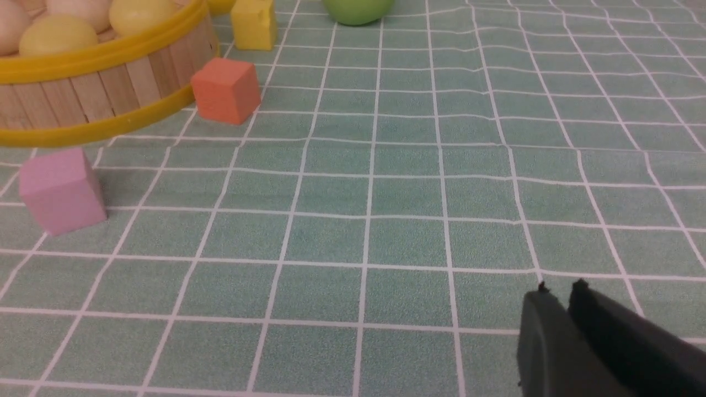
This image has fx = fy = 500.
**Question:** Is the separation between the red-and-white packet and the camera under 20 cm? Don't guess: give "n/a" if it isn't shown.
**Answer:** n/a

